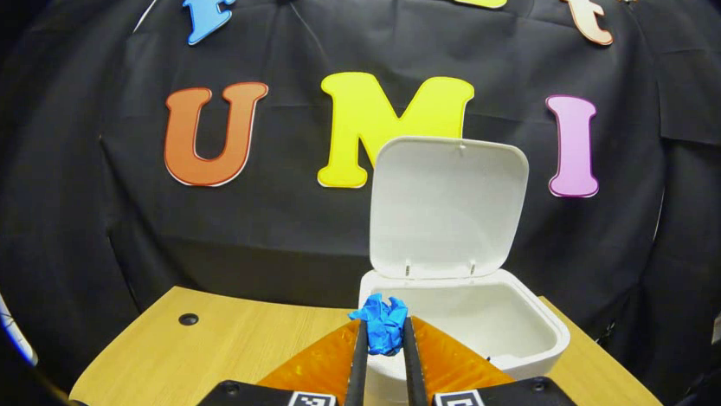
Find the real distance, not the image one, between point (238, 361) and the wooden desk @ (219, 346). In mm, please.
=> 63 mm
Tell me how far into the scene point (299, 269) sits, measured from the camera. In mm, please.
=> 620 mm
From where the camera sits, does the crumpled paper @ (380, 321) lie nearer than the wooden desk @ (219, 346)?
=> Yes
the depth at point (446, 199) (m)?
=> 0.305 m
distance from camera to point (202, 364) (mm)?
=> 387 mm
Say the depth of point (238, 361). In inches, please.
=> 16.8 in
